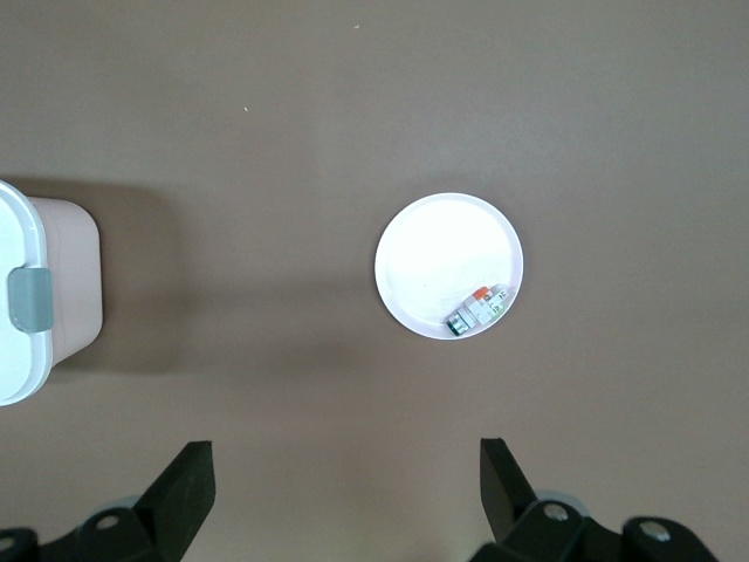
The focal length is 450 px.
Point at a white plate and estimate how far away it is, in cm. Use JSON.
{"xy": [448, 246], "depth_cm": 57.5}
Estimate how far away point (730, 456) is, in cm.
60.9
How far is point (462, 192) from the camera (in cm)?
56.7
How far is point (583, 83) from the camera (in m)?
0.540
